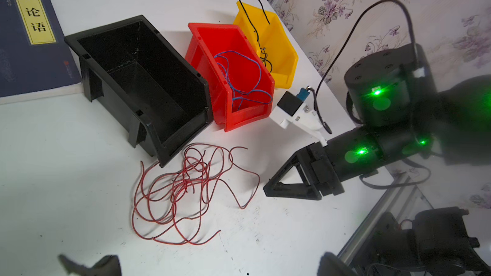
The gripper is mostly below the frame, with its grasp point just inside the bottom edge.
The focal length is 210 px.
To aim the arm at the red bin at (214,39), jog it 0.01 meters to the left and 0.08 meters up.
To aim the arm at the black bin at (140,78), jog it 0.14 meters to the left and 0.02 meters up.
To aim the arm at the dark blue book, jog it 0.28 meters to the left and 0.06 meters up.
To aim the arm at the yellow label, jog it 0.28 meters to the left and 0.10 meters up.
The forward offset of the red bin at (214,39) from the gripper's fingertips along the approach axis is 0.39 meters.
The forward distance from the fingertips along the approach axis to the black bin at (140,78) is 0.30 meters.
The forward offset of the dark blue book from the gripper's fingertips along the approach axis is 0.23 meters.
